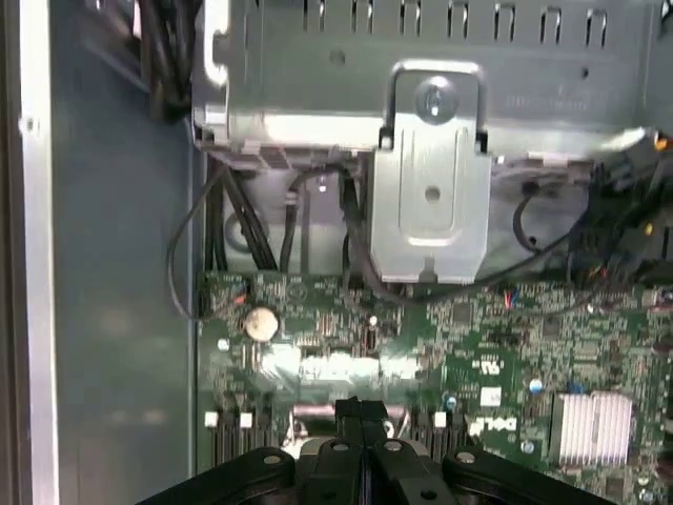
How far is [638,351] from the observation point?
0.270 meters

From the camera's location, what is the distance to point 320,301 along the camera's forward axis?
0.260 metres

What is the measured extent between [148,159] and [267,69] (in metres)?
0.069

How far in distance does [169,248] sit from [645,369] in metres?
0.305

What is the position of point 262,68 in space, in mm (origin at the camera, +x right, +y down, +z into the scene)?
(-30, -75, 165)

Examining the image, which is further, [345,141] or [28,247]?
[345,141]

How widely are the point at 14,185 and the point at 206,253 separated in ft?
0.489

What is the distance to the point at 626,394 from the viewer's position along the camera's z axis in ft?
0.889

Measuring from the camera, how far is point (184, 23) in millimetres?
138

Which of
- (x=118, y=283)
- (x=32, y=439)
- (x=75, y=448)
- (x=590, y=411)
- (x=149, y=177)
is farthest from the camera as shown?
(x=590, y=411)

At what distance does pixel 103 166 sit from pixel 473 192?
14.4 centimetres

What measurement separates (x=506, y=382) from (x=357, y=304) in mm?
111

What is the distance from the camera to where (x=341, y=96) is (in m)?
0.168

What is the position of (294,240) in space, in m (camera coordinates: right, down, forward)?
(-0.027, -0.011, 0.272)

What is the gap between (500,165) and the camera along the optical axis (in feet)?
0.653

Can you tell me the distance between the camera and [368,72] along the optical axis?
0.549ft

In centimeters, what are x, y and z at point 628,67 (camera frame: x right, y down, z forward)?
(12.2, -7.9, 17.1)

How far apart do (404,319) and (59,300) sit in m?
0.189

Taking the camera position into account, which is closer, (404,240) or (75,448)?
(75,448)

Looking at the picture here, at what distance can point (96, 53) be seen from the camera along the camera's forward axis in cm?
14.1

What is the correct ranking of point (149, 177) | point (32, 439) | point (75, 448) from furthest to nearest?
point (149, 177)
point (75, 448)
point (32, 439)

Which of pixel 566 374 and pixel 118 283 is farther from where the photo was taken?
pixel 566 374

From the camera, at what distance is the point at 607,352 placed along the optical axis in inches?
10.59
